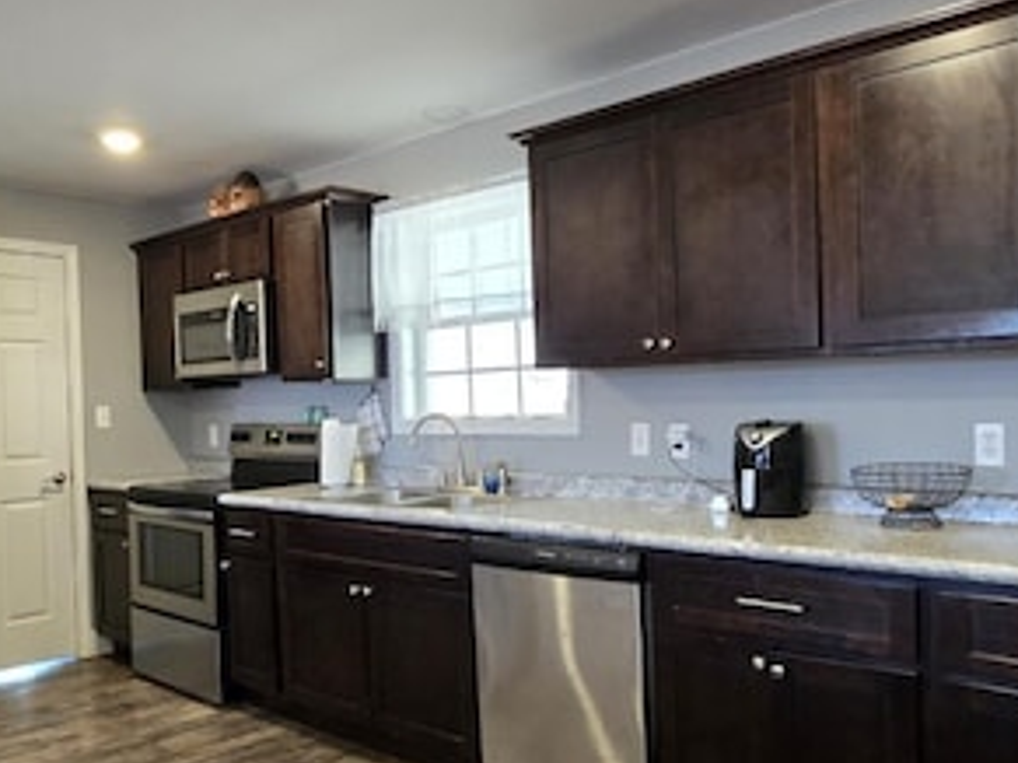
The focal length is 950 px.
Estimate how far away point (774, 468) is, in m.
2.785
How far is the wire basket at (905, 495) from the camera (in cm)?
259.4
